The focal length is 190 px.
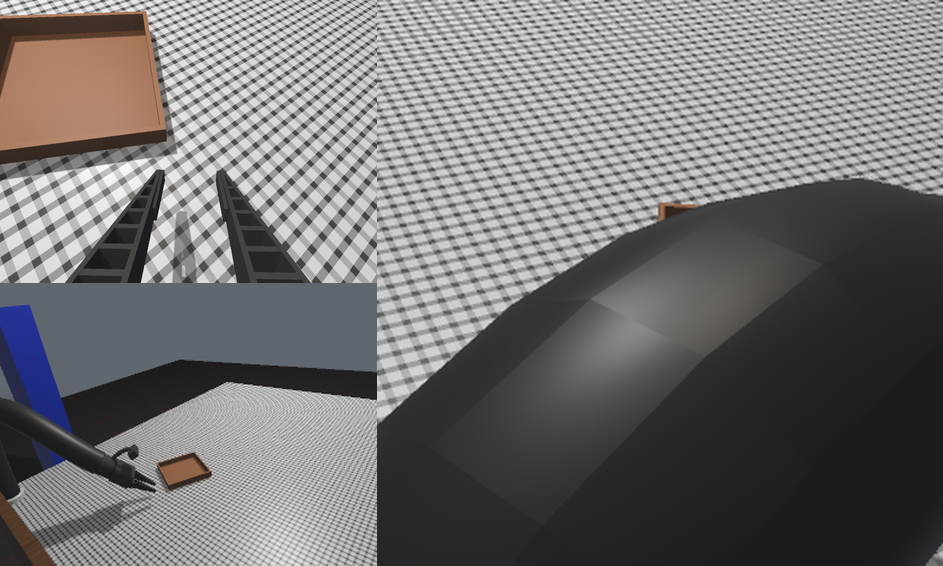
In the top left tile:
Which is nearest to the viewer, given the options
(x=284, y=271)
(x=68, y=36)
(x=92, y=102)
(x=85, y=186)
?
(x=284, y=271)

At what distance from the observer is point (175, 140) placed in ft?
0.601

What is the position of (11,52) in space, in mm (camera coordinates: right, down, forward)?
(-191, -96, 210)

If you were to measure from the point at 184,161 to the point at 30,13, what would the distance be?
27.4cm

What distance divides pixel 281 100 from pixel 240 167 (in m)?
0.098

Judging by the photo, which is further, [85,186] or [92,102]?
[92,102]

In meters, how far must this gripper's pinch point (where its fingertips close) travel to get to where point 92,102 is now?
0.129

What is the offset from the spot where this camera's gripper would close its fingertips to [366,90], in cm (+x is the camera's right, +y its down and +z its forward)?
(21.3, -8.5, 10.3)

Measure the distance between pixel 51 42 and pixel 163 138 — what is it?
179 millimetres

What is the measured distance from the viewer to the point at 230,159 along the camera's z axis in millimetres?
179

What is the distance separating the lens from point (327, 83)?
234 mm

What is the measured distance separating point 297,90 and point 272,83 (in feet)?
0.096

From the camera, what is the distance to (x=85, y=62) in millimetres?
213

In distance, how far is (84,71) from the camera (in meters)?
0.207

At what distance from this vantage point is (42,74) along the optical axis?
0.201 meters

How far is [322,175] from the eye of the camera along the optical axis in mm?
180

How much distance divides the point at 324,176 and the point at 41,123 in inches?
10.39

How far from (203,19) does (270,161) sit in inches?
8.48

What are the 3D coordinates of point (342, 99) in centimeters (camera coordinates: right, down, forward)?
(17.7, -4.9, 22.5)

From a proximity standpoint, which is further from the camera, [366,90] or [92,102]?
[366,90]

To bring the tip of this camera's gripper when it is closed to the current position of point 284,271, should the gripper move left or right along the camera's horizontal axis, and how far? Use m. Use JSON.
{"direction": "right", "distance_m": 0.034}

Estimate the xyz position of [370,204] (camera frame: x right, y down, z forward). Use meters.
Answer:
(0.161, 0.055, 0.172)

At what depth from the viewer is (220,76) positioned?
0.735 ft

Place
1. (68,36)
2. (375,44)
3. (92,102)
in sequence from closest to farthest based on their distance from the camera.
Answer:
(92,102), (68,36), (375,44)

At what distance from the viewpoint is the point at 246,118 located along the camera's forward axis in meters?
0.202
